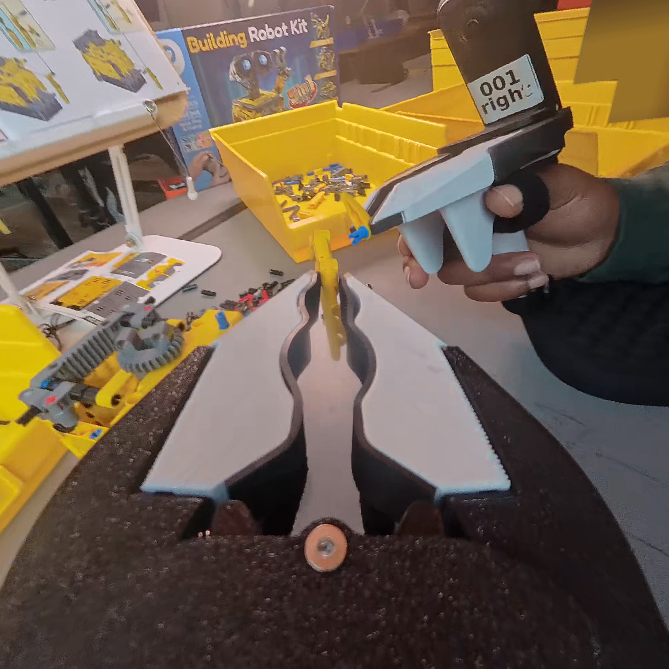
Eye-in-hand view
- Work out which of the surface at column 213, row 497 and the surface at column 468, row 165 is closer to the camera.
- The surface at column 213, row 497
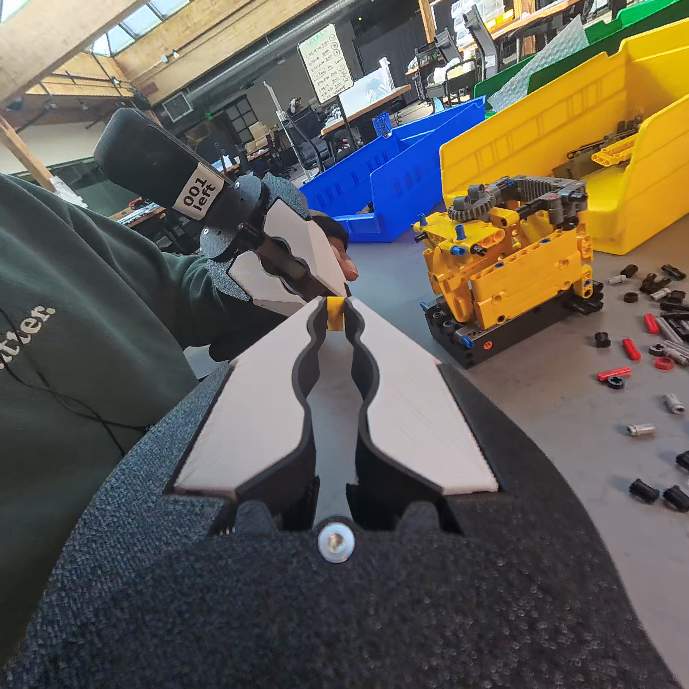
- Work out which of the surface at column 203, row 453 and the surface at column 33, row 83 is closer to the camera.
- The surface at column 203, row 453
